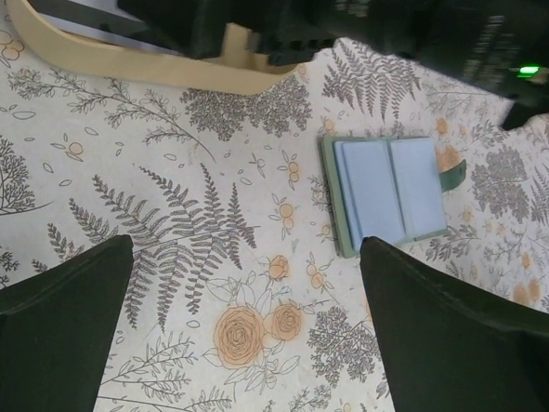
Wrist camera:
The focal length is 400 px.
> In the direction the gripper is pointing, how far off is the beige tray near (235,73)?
Roughly 15.3 centimetres ahead of the tips.
